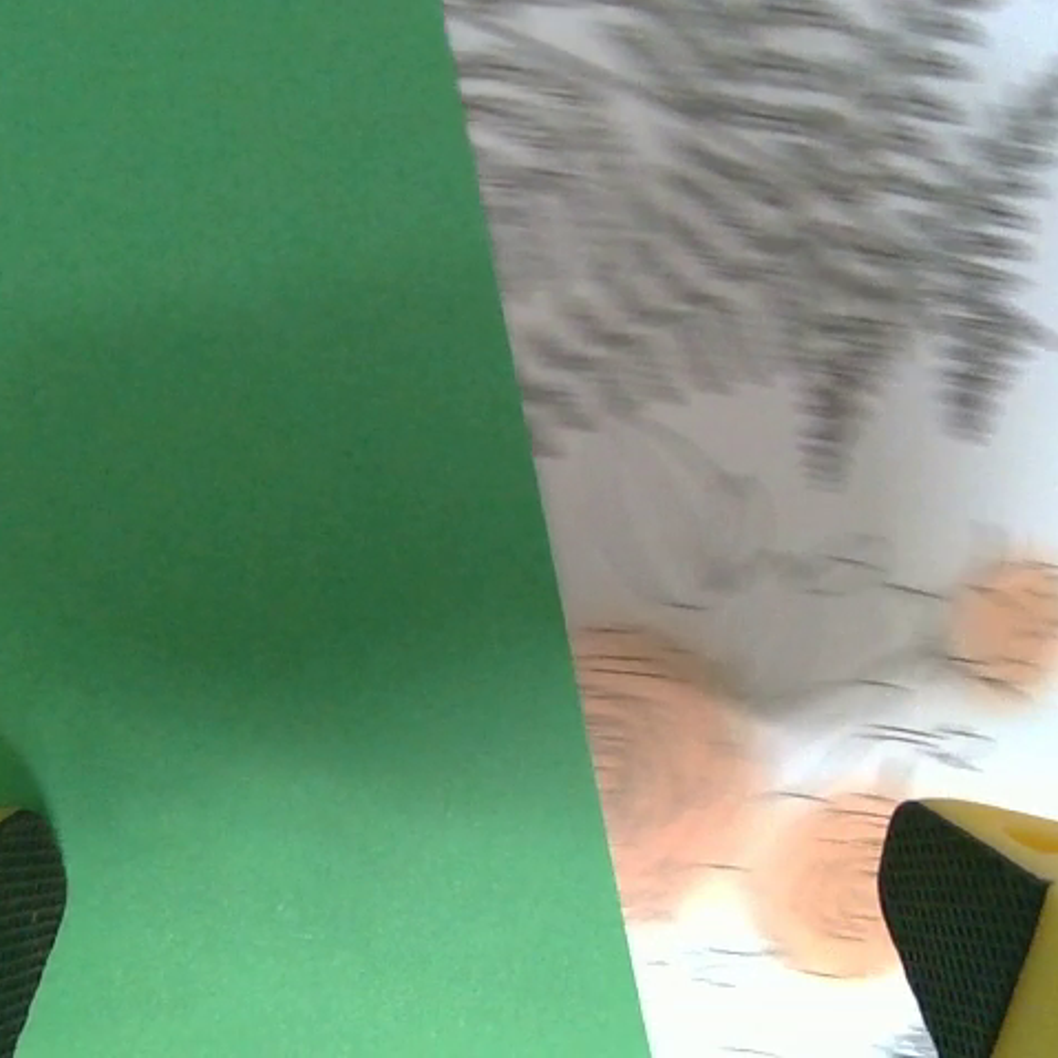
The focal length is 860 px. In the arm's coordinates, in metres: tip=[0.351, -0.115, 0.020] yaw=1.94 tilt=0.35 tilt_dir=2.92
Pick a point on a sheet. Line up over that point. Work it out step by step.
Sheet: pixel (138, 506)
Spot straight below the gripper: (455, 812)
Error right in the image: about -0.033 m
Error up in the image: about 0.037 m
Image right, in the arm's axes = (cos(yaw), sin(yaw)) = (cos(1.94), sin(1.94)) = (-0.361, 0.933)
Image up, in the arm's axes = (-sin(yaw), cos(yaw)) = (-0.933, -0.361)
Move = error right * image right + error up * image up = -0.033 * (-0.361, 0.933) + 0.037 * (-0.933, -0.361) = (-0.023, -0.044) m
New position = tip + move = (0.351, -0.115) + (-0.023, -0.044) = (0.328, -0.159) m
Length of the move = sqrt((-0.023)^2 + (-0.044)^2) = 0.050 m
Already lined up (within 0.02 m)? 0.050 >= 0.02, so no
